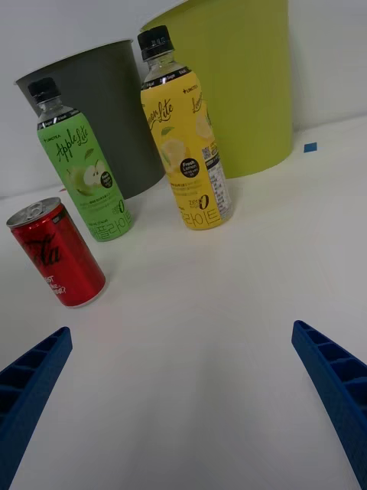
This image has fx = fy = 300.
1. I'm about to grab the yellow lemon bottle located at [187, 146]. How wide is it in centimeters? Leave out the unit.
6.1
2. What's the span of the yellow lemon bottle located at [187, 146] along its longest direction in centimeters? Leave out the unit.
20.6
3. How far do you reckon the yellow lemon bottle located at [187, 146] is from the red Coca-Cola can located at [57, 253] in centimeters? Leave out the unit.
16.5
4. How far from the camera would you say the yellow lemon bottle located at [187, 146] is in centimeters? Leave out the unit.
30.6
